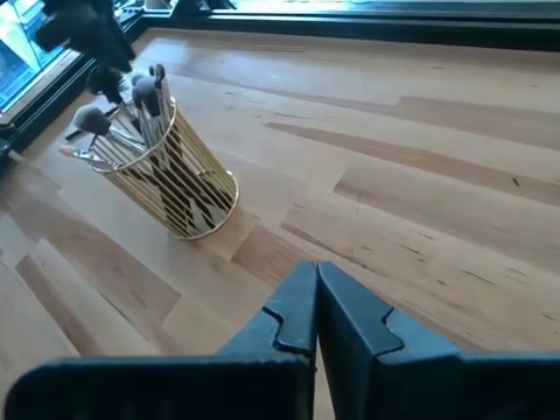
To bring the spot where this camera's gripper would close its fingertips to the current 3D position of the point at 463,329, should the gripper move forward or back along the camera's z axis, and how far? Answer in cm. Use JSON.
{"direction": "forward", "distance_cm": 10.4}

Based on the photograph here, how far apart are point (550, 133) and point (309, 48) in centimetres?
26.8

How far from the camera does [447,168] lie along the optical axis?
0.274 meters

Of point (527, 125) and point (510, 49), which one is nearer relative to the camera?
point (527, 125)

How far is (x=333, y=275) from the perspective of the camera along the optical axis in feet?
0.304

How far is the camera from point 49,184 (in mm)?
495

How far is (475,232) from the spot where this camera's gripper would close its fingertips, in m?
0.174

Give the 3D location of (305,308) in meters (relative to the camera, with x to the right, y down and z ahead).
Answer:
(0.005, 0.019, 0.074)

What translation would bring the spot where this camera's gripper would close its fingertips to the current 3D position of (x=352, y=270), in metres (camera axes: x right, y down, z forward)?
(0.038, 0.022, 0.152)

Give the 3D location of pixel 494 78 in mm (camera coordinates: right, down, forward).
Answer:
(174, -107, 302)

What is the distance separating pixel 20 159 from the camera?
0.572 m

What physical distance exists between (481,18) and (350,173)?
18.2 cm

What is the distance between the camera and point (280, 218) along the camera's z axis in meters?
0.311

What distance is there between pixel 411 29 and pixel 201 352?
34.3 centimetres

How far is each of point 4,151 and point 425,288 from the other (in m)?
0.616

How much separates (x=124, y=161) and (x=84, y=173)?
0.231 metres

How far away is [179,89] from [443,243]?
39.3 cm

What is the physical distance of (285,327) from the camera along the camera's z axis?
6.6cm

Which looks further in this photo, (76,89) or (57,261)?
(76,89)

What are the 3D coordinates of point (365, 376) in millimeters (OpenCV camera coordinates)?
(14, 28, 62)

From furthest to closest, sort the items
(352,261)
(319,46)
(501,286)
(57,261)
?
(319,46)
(57,261)
(352,261)
(501,286)

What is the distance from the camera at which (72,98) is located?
24.66 inches

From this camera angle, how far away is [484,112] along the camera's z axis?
0.288m

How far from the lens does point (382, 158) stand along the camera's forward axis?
30.4 cm

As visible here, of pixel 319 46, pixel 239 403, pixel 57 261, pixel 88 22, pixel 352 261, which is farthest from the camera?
pixel 319 46

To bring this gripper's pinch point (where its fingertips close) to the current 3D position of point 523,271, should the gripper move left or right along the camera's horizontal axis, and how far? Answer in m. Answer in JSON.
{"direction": "right", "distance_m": 0.130}
